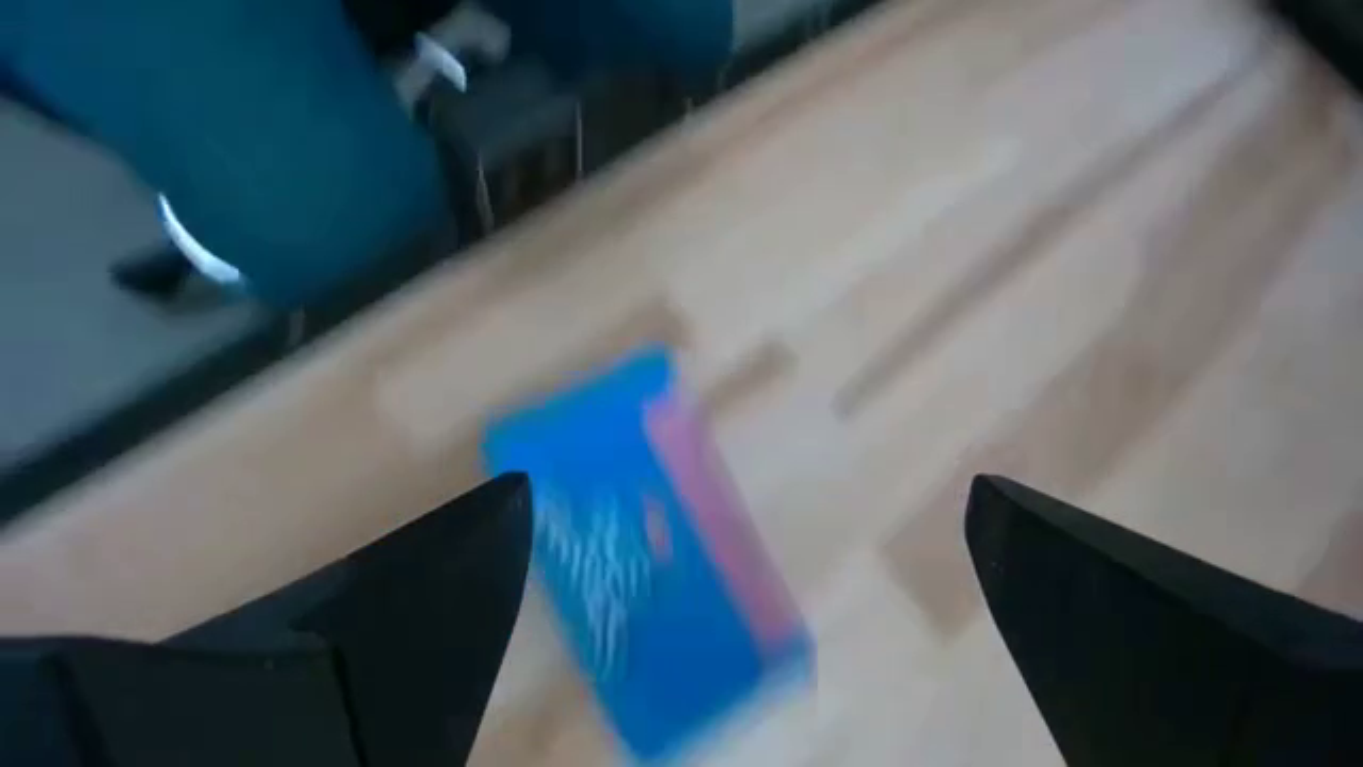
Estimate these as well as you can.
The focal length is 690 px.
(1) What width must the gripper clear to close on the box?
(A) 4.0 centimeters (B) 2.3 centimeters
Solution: A
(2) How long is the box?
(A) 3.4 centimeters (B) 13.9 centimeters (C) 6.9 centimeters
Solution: C
